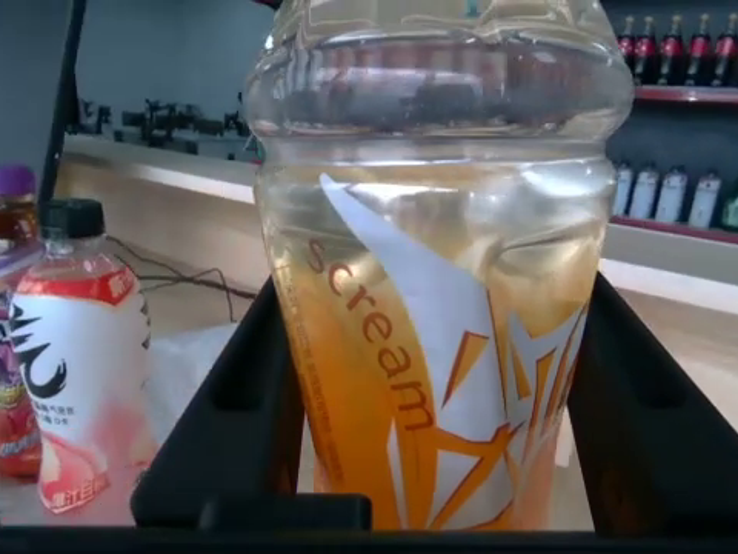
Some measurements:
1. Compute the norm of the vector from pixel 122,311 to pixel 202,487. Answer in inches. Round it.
Around 9 in, point to point.
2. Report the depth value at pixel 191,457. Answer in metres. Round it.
The depth is 0.07 m.
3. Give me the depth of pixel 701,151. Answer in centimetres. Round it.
Pixel 701,151 sits about 166 cm away.
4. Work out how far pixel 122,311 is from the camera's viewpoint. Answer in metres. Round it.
0.28 m.
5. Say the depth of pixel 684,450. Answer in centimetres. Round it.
Somewhere near 7 cm.
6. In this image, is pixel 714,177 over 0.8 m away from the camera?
Yes.
